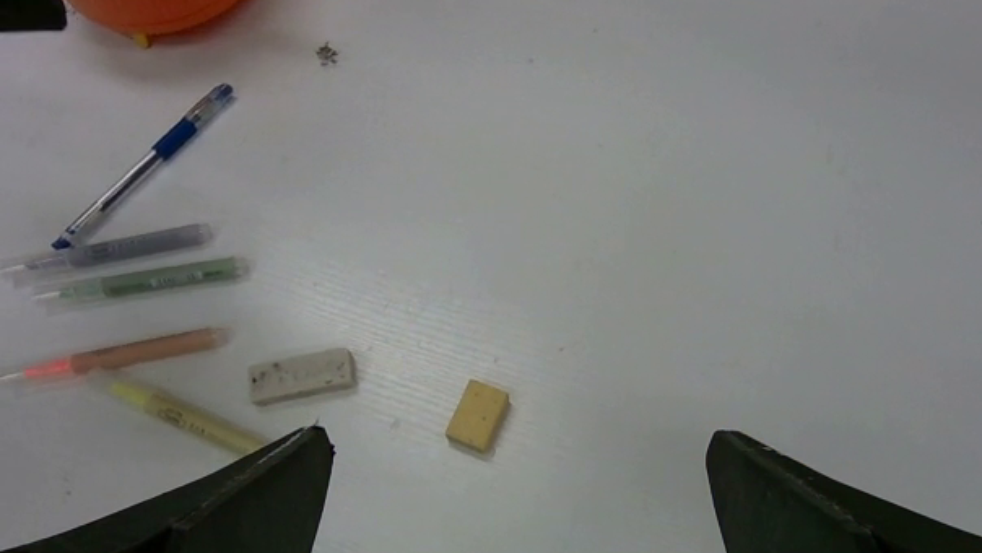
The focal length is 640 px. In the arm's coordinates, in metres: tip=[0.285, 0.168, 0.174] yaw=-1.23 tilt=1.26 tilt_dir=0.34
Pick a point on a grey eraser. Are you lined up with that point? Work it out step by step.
Grey eraser: pixel (303, 374)
Where the gripper would land, going straight down: (525, 540)
Gap right in the image: about -0.116 m
Gap up in the image: about 0.083 m
Image right, in the arm's axes = (cos(yaw), sin(yaw)) = (cos(-1.23), sin(-1.23)) = (0.334, -0.942)
Image up, in the arm's axes = (-sin(yaw), cos(yaw)) = (0.942, 0.334)
Move = gap right * image right + gap up * image up = -0.116 * (0.334, -0.942) + 0.083 * (0.942, 0.334) = (0.039, 0.137) m
Goal = tip + move = (0.285, 0.168) + (0.039, 0.137) = (0.324, 0.305) m
Length of the move = sqrt(0.039^2 + 0.137^2) = 0.142 m
Lined up (within 0.02 m)? 0.142 >= 0.02, so no
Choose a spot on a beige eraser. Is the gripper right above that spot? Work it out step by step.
Beige eraser: pixel (478, 413)
Where the gripper would land, going straight down: (525, 540)
Gap right in the image: about -0.023 m
Gap up in the image: about 0.060 m
Image right, in the arm's axes = (cos(yaw), sin(yaw)) = (cos(-1.23), sin(-1.23)) = (0.334, -0.942)
Image up, in the arm's axes = (-sin(yaw), cos(yaw)) = (0.942, 0.334)
Move = gap right * image right + gap up * image up = -0.023 * (0.334, -0.942) + 0.060 * (0.942, 0.334) = (0.049, 0.042) m
Goal = tip + move = (0.285, 0.168) + (0.049, 0.042) = (0.334, 0.210) m
Length of the move = sqrt(0.049^2 + 0.042^2) = 0.065 m
Lined up (within 0.02 m)? 0.065 >= 0.02, so no
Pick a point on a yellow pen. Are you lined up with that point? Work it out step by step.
Yellow pen: pixel (187, 418)
Where the gripper would land, going straight down: (525, 540)
Gap right in the image: about -0.174 m
Gap up in the image: about 0.060 m
Image right, in the arm's axes = (cos(yaw), sin(yaw)) = (cos(-1.23), sin(-1.23)) = (0.334, -0.942)
Image up, in the arm's axes = (-sin(yaw), cos(yaw)) = (0.942, 0.334)
Move = gap right * image right + gap up * image up = -0.174 * (0.334, -0.942) + 0.060 * (0.942, 0.334) = (-0.002, 0.184) m
Goal = tip + move = (0.285, 0.168) + (-0.002, 0.184) = (0.283, 0.352) m
Length of the move = sqrt((-0.002)^2 + 0.184^2) = 0.184 m
Lined up (within 0.02 m)? 0.184 >= 0.02, so no
